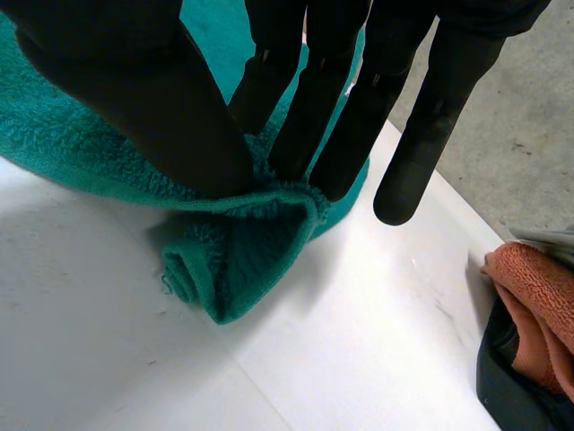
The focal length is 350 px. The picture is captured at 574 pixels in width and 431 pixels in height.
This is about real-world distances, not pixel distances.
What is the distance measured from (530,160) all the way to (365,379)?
1.666 ft

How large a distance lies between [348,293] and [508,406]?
0.113 metres

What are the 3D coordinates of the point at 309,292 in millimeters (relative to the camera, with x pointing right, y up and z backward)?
(13, -39, -172)

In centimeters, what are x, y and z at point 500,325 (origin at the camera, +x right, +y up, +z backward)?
(16.2, -8.4, -26.2)

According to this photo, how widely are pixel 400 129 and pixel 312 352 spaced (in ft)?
1.674

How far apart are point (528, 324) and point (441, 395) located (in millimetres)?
88

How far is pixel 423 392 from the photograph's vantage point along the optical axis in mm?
176

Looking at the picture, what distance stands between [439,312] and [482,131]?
1.339 feet

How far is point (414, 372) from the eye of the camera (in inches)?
7.17

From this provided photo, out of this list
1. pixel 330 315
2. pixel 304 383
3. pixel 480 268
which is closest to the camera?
pixel 304 383

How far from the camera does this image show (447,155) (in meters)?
0.567

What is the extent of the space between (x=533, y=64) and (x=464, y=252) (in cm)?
32.3

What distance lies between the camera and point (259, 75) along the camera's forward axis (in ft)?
0.435

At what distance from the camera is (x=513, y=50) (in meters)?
0.489

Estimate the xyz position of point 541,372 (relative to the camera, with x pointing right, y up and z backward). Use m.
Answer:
(0.151, -0.093, -0.205)

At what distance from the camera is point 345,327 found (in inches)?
6.79

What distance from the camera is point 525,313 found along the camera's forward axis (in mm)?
232

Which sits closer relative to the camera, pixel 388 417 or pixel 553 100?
pixel 388 417

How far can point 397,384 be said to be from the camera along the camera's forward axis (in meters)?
0.170

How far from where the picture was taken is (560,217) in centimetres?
52.1

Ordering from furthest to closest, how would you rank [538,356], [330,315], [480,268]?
[480,268]
[538,356]
[330,315]

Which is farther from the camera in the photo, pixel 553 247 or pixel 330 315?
pixel 553 247
